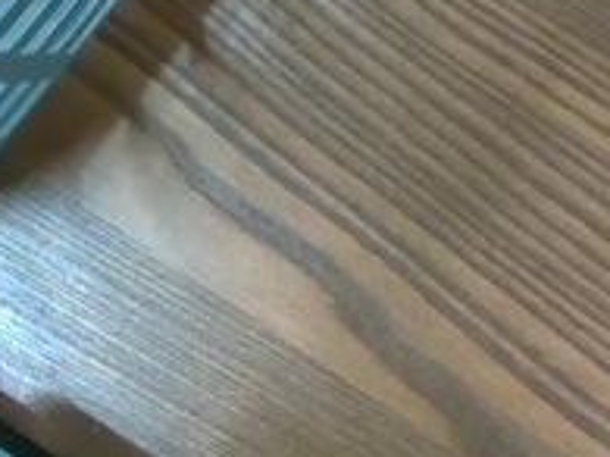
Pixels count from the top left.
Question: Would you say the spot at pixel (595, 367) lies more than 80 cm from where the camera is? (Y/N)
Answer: N

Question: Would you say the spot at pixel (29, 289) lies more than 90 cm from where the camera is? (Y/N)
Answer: N

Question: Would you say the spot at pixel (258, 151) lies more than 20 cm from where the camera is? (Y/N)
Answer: Y

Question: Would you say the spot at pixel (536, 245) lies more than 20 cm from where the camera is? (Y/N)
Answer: Y

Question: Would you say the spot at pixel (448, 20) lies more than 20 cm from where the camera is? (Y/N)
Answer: Y

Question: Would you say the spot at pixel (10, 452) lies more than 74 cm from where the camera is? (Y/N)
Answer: N

